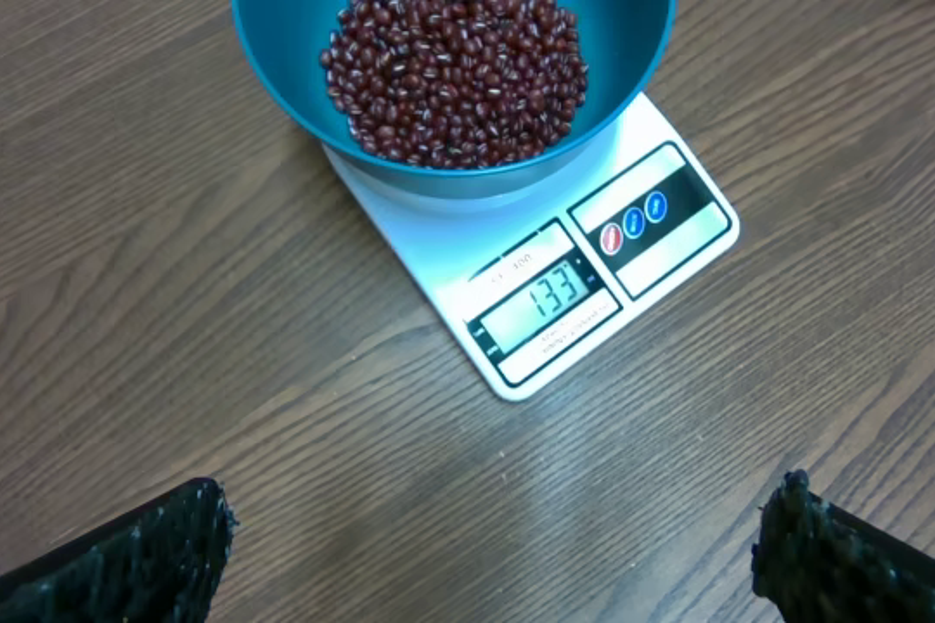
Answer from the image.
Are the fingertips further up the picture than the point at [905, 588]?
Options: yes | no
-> yes
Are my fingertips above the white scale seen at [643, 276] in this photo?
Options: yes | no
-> no
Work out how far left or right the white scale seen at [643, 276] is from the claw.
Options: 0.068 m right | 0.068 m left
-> 0.068 m right
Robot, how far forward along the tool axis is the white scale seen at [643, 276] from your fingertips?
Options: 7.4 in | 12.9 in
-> 7.4 in
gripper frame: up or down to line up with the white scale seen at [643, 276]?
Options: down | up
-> down
